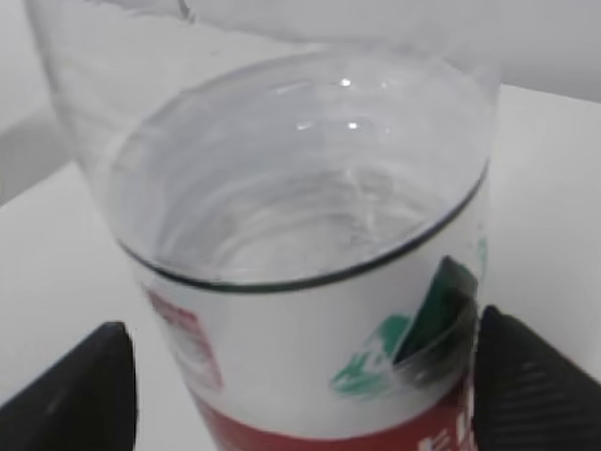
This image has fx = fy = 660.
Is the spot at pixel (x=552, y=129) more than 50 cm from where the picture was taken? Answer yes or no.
no
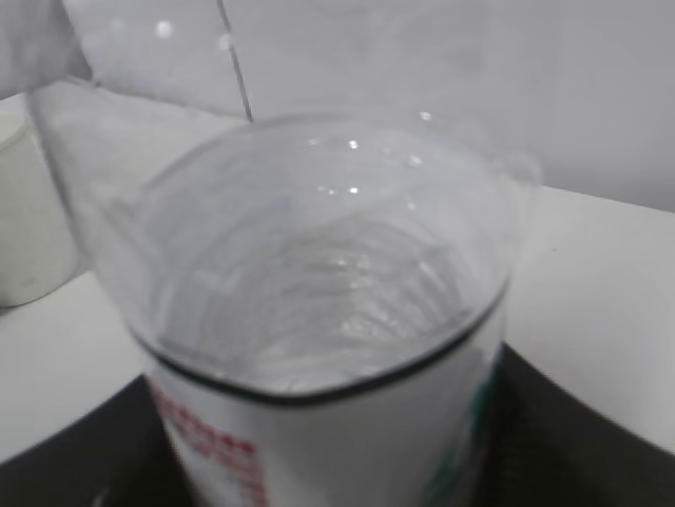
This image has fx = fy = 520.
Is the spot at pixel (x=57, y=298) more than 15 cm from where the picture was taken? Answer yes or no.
yes
